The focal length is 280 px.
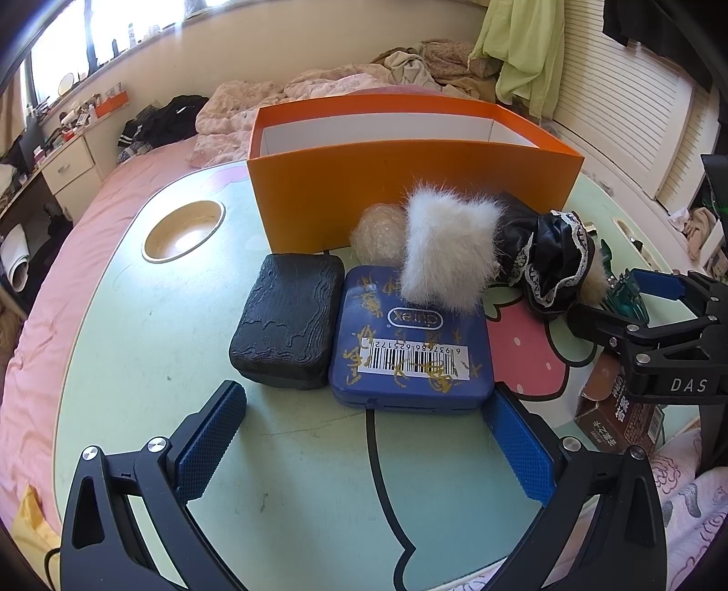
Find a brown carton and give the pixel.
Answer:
[624, 414]

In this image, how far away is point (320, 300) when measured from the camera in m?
0.114

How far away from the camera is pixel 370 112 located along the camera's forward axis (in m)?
0.209

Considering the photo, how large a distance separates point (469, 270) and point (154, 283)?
20.0cm

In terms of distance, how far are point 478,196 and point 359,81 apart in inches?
22.25

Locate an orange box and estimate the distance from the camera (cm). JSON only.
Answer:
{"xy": [410, 182], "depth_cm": 14.3}

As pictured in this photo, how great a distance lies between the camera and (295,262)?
5.09 inches

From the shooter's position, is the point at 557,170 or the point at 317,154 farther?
the point at 557,170

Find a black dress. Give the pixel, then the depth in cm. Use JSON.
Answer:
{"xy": [557, 257], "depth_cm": 11.0}

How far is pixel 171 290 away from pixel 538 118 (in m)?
1.186

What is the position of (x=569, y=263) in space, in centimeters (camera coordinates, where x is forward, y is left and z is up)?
(10.5, -9.8, 2.0)

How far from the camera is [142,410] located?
0.354 ft

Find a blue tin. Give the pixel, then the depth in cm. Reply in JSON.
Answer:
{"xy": [410, 350], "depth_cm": 10.3}

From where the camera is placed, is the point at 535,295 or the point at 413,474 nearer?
the point at 413,474

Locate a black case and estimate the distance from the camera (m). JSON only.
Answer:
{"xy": [287, 318], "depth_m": 0.110}

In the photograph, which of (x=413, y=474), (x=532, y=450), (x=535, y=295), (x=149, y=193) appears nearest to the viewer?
(x=532, y=450)

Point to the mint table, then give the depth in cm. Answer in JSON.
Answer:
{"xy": [137, 364], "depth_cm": 12.4}

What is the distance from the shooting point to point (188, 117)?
2.635 ft

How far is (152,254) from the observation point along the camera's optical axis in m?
0.183

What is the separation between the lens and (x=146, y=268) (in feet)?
0.564

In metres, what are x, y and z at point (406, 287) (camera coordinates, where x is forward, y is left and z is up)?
(0.109, -0.017, 0.007)

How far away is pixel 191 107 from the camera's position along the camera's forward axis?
2.612 ft

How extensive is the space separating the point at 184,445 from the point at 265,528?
5.2cm
